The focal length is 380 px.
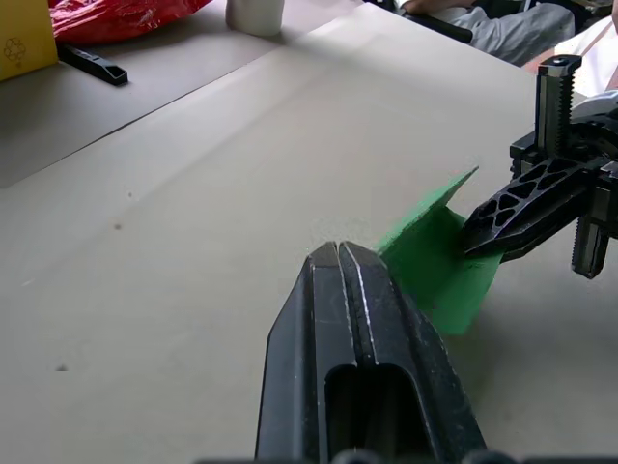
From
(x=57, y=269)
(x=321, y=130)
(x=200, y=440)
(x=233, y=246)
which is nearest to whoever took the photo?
(x=200, y=440)

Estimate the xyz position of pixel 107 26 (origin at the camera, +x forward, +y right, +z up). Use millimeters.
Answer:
(319, -171, 173)

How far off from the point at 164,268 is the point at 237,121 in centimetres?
14.5

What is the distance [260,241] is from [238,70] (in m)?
0.209

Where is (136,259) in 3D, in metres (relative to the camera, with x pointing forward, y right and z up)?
(0.191, -0.087, -0.014)

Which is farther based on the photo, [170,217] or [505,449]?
[170,217]

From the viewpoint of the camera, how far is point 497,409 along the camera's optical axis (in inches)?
7.03

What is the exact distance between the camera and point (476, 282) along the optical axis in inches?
7.24

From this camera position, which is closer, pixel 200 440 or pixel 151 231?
pixel 200 440

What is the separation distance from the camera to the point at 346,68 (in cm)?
40.3

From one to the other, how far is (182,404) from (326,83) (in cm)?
31.1

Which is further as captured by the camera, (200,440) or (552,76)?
(552,76)

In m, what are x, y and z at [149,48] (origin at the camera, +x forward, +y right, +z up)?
(0.348, -0.147, 0.168)

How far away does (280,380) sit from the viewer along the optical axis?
0.187 ft

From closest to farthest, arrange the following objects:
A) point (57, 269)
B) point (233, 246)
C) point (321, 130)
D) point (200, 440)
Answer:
point (200, 440) → point (57, 269) → point (233, 246) → point (321, 130)

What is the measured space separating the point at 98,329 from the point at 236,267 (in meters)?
0.069

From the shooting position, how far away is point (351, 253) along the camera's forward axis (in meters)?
0.081

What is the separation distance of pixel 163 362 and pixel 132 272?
0.051 metres

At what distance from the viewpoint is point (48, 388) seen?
0.470 feet

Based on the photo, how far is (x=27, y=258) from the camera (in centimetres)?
17.8

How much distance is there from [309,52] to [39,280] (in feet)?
1.133

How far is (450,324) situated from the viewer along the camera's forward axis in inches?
6.96

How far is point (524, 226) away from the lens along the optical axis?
0.599 feet
